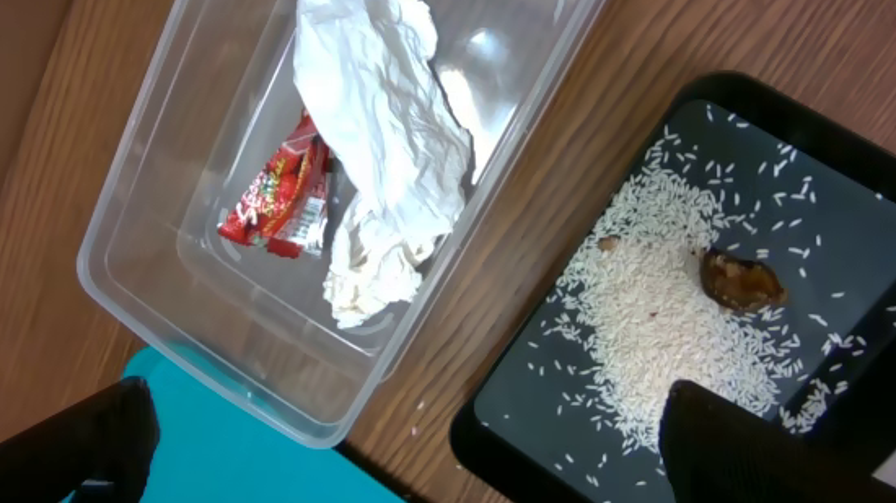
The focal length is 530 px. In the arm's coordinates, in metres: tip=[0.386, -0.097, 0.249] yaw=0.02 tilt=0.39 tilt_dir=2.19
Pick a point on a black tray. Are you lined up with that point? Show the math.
Black tray: at (875, 264)
Going straight down, the gripper lands at: (498, 226)
Error right in the image ≈ 0.207 m
Error up in the image ≈ -0.014 m
Image right, in the arm's axes = (cos(yaw), sin(yaw)) = (cos(0.02), sin(0.02)) = (1.000, 0.020)
Image up, in the arm's axes = (-sin(yaw), cos(yaw)) = (-0.020, 1.000)
Move = error right × image right + error up × image up = 0.207 × (1.000, 0.020) + (-0.014) × (-0.020, 1.000) = (0.207, -0.010) m
New position = tip + move = (0.386, -0.097) + (0.207, -0.010) = (0.593, -0.107) m
Distance to move = √(0.207² + (-0.010)²) = 0.207 m
Lined up (within 0.02 m)? 0.207 ≥ 0.02, so no
